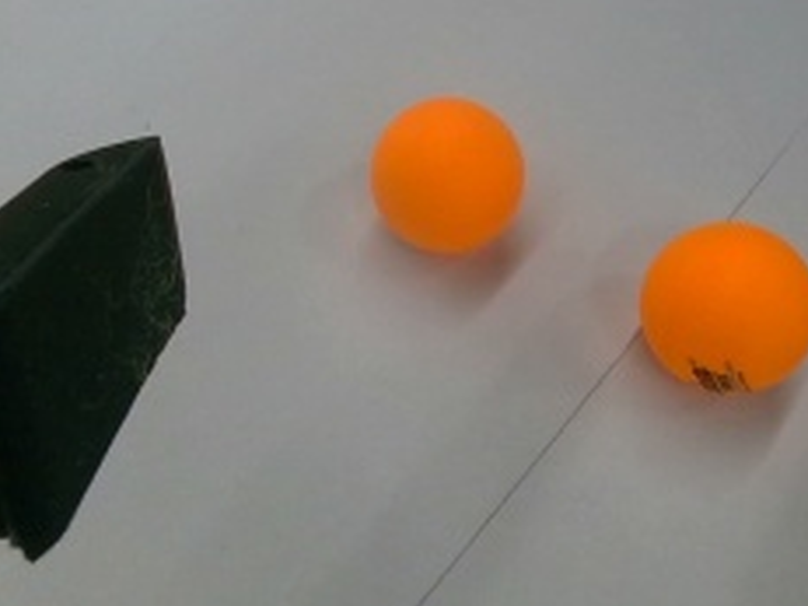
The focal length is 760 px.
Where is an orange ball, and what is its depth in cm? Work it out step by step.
Location: (729, 299)
Endpoints: (731, 222), (731, 390)
Size in pixels = 390 - 222 = 168 px
Physical size ≈ 3.7 cm
Depth = focal length * physical size / size in pixels = 760 * 3.7 / 168 = 16.7 cm
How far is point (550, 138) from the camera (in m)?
0.234
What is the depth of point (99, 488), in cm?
16.7
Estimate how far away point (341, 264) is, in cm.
20.4
